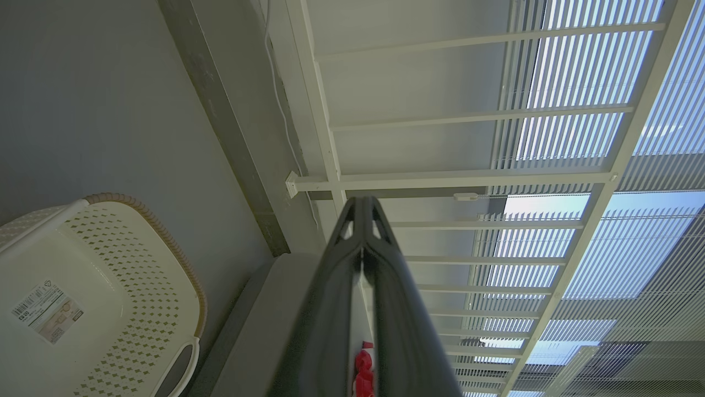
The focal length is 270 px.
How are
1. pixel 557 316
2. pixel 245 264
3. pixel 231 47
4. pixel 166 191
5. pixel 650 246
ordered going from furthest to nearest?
1. pixel 557 316
2. pixel 650 246
3. pixel 245 264
4. pixel 231 47
5. pixel 166 191

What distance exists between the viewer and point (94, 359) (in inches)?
15.09

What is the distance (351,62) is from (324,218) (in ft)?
2.205

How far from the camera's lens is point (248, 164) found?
713mm

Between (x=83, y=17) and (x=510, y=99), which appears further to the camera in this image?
(x=510, y=99)

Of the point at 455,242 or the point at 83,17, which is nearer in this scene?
the point at 83,17

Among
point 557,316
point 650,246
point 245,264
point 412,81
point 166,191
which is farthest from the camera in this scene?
point 557,316

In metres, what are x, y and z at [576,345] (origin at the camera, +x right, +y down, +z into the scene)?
(1.335, 0.916, 1.511)

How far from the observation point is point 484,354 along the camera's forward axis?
1521 mm

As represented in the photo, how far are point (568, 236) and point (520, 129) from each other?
500 millimetres

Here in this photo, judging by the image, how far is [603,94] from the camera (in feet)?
2.404

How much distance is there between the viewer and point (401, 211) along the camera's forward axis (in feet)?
3.817

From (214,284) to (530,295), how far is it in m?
1.299

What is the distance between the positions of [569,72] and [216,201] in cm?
101.0

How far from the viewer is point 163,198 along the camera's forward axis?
527mm

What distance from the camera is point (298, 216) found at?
0.990 m

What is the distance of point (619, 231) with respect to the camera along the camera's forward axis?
3.365 ft

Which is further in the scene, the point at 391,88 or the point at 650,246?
the point at 650,246

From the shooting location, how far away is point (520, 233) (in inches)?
40.24

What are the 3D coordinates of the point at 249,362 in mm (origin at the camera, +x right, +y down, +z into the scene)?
(-202, 343, 527)

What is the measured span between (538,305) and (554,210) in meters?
0.551

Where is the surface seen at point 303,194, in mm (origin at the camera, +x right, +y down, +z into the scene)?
(-181, 14, 1038)

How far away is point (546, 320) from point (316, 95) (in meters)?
1.396
